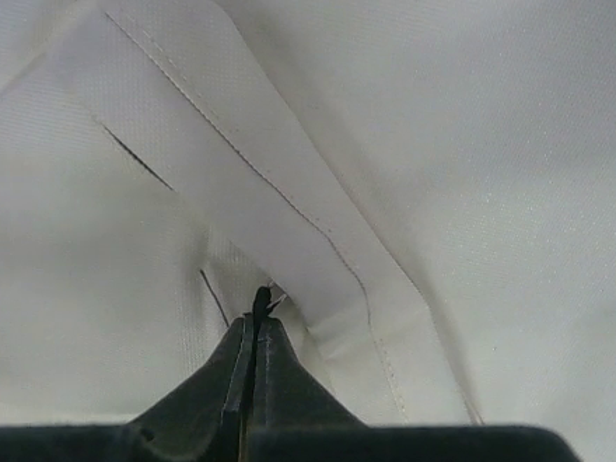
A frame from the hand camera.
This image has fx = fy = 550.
**Question:** What is the direct line distance between the surface at column 226, row 108 and the surface at column 566, row 94?
**Answer:** around 9.7 cm

**Question:** I want to know how far the surface at column 248, row 233 is from the camera.
**Answer:** around 16.2 cm

**Question:** Depth reading at the surface at column 226, row 108?
**Answer:** around 15.2 cm

